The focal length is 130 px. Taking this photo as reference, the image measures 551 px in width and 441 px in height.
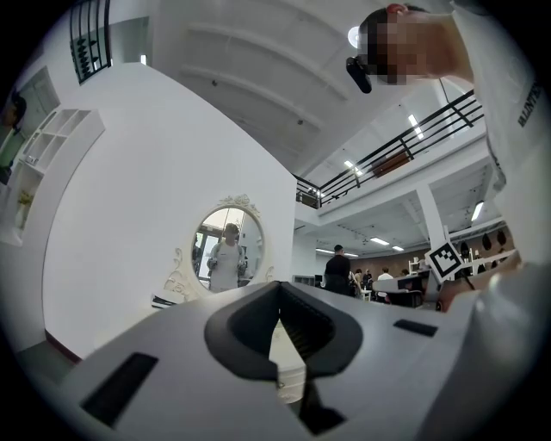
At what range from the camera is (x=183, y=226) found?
0.666 m

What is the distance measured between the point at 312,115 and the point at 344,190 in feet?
8.268

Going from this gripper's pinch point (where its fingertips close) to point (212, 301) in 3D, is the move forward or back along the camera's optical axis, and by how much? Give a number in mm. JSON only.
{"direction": "back", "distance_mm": 41}

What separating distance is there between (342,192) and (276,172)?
261.4 cm

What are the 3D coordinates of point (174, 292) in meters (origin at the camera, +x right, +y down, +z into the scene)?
(-0.531, 0.378, 0.513)

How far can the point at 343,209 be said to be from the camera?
9.147 ft

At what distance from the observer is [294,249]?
4337 mm

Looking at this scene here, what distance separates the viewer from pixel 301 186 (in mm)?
3461

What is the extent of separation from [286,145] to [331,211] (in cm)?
302.2

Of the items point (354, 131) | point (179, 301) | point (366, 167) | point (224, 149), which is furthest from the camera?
point (354, 131)

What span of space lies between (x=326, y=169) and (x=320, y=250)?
3300 millimetres

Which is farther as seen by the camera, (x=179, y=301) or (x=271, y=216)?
(x=271, y=216)

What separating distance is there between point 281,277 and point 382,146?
355.9 centimetres

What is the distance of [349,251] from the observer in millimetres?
5577

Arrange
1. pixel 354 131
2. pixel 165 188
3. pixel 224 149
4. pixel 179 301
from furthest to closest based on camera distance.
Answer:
pixel 354 131
pixel 224 149
pixel 165 188
pixel 179 301

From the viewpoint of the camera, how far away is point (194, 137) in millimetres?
849

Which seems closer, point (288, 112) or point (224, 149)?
point (224, 149)

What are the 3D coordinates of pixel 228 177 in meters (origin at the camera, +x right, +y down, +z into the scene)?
(-0.363, -0.316, 0.909)

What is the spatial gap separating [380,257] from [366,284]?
4.884ft

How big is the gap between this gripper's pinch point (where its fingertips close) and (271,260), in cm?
82.7

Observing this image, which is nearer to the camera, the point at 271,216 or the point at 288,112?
the point at 271,216

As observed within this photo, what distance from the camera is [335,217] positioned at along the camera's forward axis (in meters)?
2.959

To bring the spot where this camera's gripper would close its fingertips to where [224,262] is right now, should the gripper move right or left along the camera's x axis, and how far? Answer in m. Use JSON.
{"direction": "left", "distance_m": 0.342}

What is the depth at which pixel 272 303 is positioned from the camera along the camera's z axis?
3.62 inches

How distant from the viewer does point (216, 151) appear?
0.919 metres

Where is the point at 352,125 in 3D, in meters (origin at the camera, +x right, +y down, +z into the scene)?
(2.275, -2.852, 3.101)

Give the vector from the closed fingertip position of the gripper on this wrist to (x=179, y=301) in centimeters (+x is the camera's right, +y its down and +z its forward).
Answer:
(-48.2, 34.8, 36.8)
